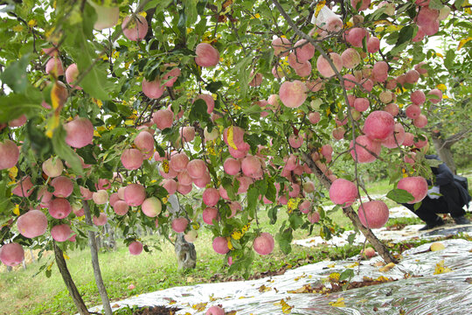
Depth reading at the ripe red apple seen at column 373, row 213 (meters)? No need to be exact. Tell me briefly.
Looks like 1.1 m.
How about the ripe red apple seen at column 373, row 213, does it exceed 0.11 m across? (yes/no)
No.
